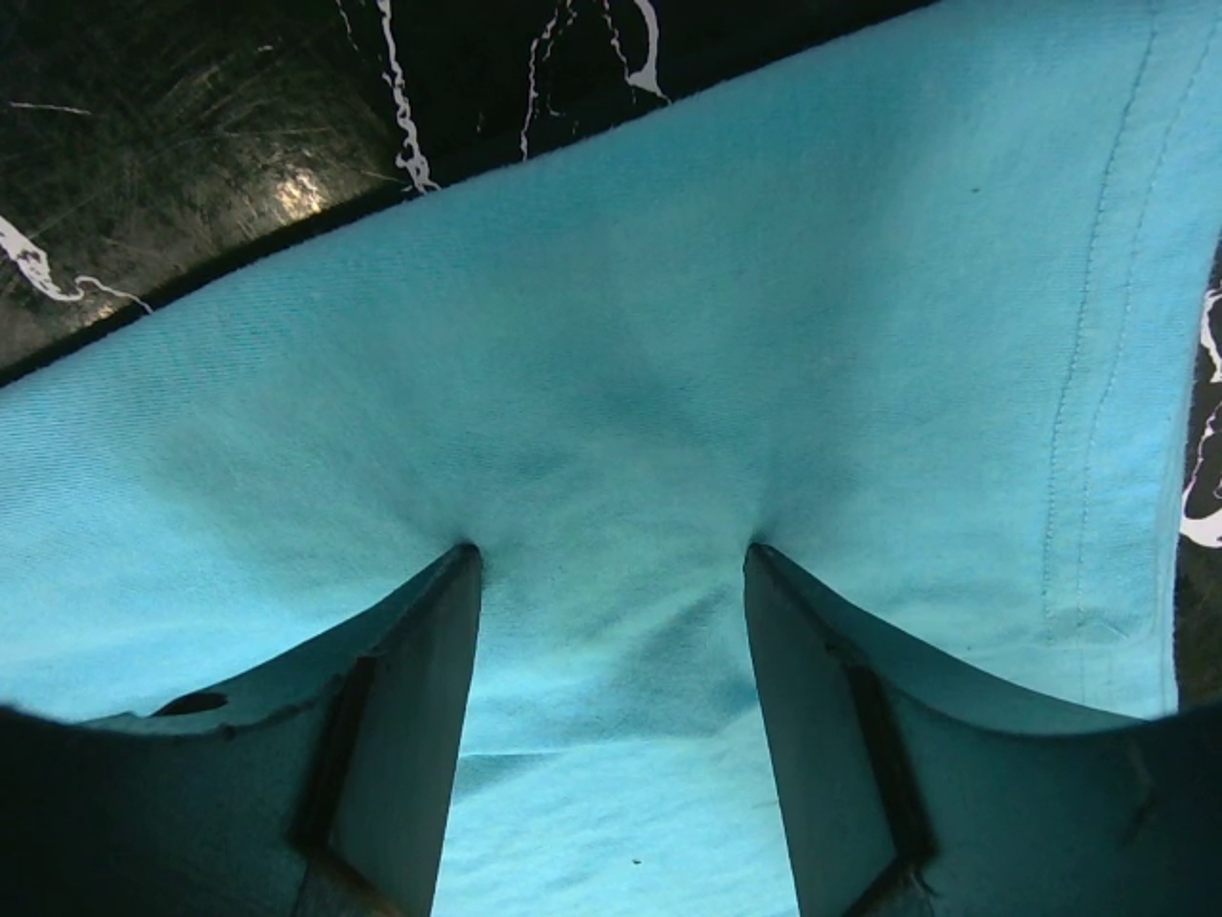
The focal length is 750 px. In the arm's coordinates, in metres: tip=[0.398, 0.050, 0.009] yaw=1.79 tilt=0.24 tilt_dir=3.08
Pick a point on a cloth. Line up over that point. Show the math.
Cloth: pixel (854, 310)
Going straight down, the gripper lands at: (609, 564)
Error right in the picture ~ 0.040 m
Error up in the picture ~ 0.054 m
Picture right, in the arm's axes = (cos(yaw), sin(yaw)) = (cos(1.79), sin(1.79)) = (-0.217, 0.976)
Picture up, in the arm's axes = (-sin(yaw), cos(yaw)) = (-0.976, -0.217)
Move = error right * picture right + error up * picture up = 0.040 * (-0.217, 0.976) + 0.054 * (-0.976, -0.217) = (-0.061, 0.027) m
New position = tip + move = (0.398, 0.050) + (-0.061, 0.027) = (0.337, 0.077) m
Length of the move = sqrt((-0.061)**2 + 0.027**2) = 0.067 m
Lined up before moving (within 0.02 m)? 0.067 >= 0.02, so no
